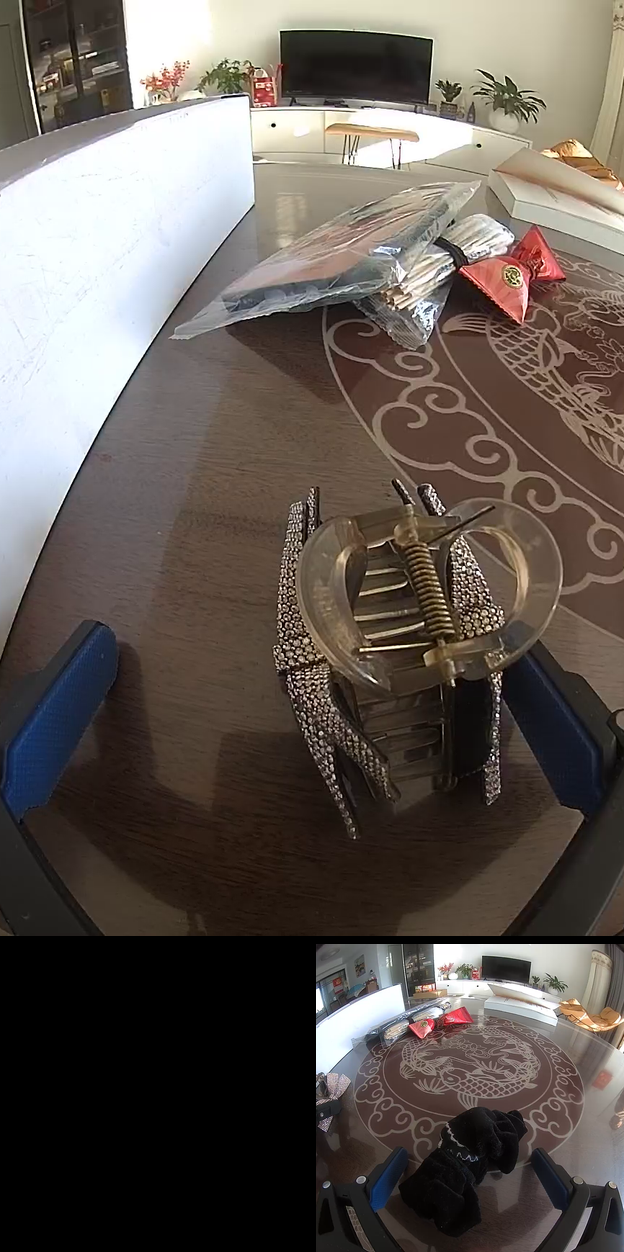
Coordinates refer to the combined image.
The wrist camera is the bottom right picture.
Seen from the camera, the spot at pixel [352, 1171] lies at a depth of 3.9in.
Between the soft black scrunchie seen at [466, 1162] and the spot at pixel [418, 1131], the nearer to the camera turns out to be the soft black scrunchie seen at [466, 1162].
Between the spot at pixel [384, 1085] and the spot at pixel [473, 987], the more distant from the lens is the spot at pixel [473, 987].
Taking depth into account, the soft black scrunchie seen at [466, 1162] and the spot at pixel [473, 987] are 128.6in apart.
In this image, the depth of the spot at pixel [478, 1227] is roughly 3.1in.
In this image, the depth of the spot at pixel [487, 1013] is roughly 13.6in.
